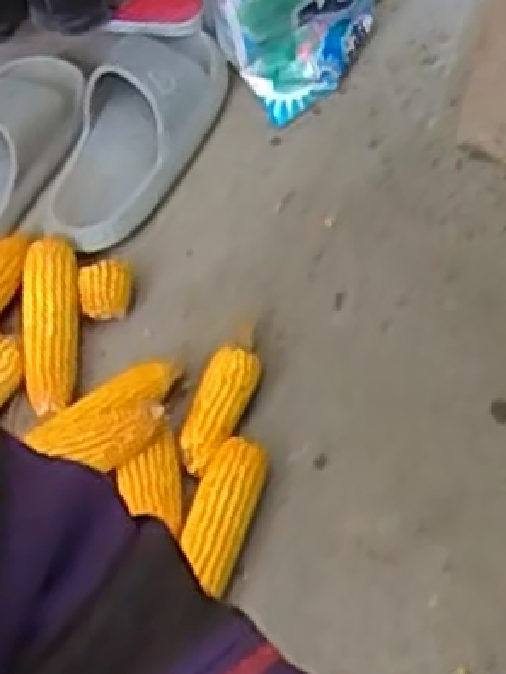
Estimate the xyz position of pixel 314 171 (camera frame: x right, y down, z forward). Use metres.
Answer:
(0.061, -0.164, 1.233)

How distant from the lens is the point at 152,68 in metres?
1.255

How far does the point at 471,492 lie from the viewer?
1082 mm

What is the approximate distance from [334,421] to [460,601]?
19.3cm

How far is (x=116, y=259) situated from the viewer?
118.4 centimetres

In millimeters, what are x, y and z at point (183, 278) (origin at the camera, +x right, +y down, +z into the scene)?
(-65, -56, 1195)

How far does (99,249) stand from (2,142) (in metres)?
0.144

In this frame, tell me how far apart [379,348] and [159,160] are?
0.956 feet

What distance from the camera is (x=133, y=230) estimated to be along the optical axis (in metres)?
1.220

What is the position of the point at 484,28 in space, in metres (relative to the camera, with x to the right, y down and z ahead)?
(0.242, -0.324, 1.282)

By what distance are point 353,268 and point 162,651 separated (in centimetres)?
88.8

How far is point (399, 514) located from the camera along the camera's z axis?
108.6 cm

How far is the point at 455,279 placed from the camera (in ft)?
3.875

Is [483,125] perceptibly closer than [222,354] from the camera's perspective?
No

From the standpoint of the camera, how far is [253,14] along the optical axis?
1.156m

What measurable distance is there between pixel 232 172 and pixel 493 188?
10.13 inches

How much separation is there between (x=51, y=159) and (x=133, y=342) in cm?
21.9

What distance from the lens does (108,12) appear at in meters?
1.299

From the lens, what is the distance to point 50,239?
47.24 inches
